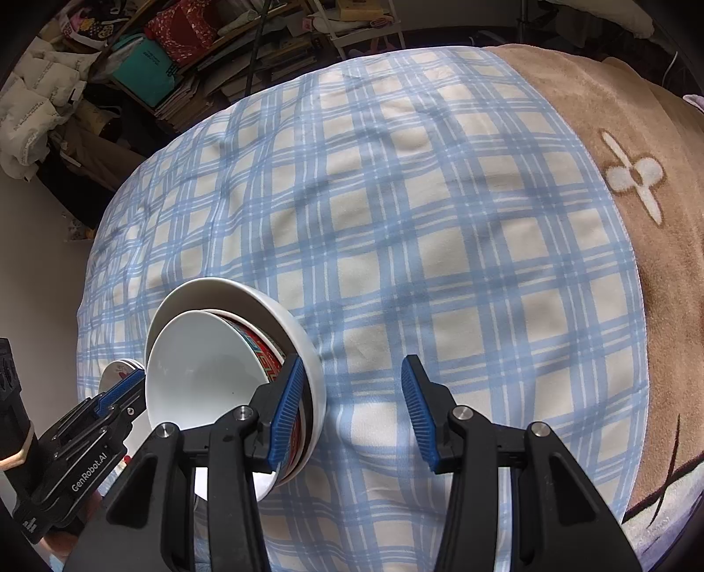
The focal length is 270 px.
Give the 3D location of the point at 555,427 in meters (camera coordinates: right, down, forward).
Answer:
(0.124, 0.082, 0.114)

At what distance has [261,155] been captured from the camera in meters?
0.235

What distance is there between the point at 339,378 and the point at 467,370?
8.0 cm

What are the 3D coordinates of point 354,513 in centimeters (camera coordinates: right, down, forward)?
(0.2, 15.5, 14.2)

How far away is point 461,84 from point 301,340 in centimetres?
26.2

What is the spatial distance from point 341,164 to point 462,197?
3.93 inches

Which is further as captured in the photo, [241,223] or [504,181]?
[241,223]

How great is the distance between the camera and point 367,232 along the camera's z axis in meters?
0.184

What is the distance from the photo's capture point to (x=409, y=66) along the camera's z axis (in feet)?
0.719

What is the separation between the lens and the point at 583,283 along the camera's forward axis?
0.128 meters

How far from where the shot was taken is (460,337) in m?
0.150

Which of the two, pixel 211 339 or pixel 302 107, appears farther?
pixel 302 107

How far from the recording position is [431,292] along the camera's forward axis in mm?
160

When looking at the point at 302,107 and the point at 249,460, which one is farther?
the point at 302,107

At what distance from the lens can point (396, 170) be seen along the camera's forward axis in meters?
0.186

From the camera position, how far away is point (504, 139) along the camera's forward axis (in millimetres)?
158

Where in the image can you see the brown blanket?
(638, 132)

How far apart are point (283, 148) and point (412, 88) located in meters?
0.140
